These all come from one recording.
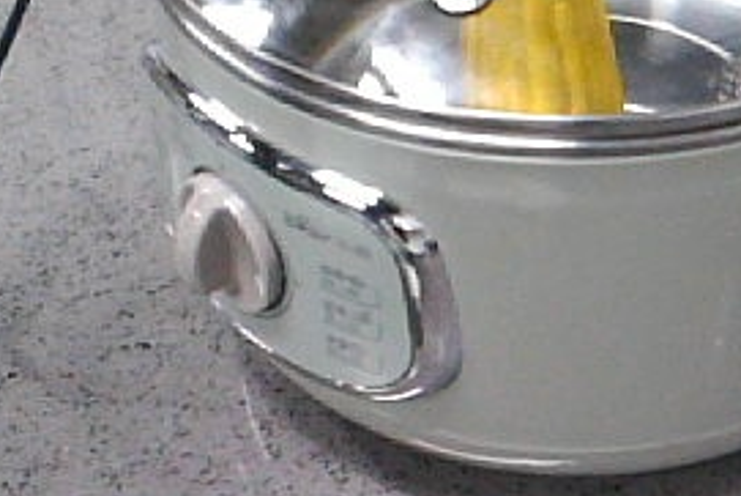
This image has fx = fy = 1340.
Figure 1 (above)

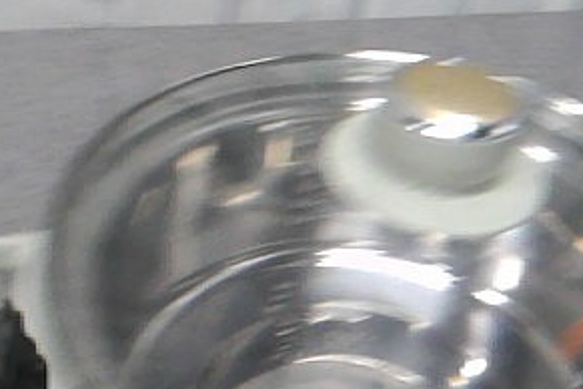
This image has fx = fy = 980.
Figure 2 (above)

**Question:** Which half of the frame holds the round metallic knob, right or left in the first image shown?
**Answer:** left

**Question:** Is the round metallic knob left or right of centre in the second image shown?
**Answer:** right

